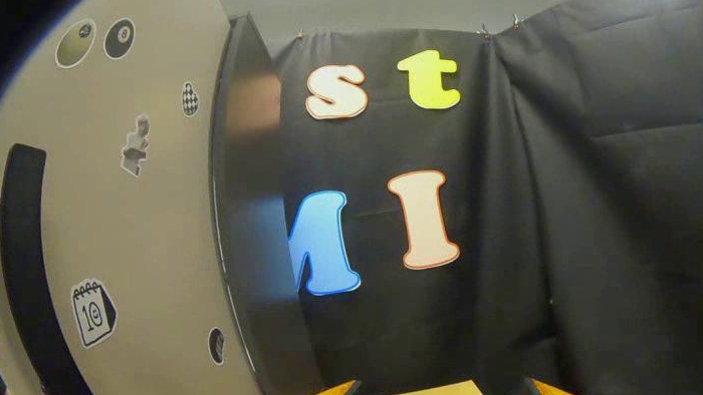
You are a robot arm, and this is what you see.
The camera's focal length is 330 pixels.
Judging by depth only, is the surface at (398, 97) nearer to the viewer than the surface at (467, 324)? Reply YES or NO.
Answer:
NO
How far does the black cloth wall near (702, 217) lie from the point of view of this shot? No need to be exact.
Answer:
Looks like 333 millimeters.
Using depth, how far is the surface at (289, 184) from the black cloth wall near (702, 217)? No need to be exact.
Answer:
About 958 millimeters.
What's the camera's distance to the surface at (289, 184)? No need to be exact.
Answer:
Its depth is about 840 millimeters.
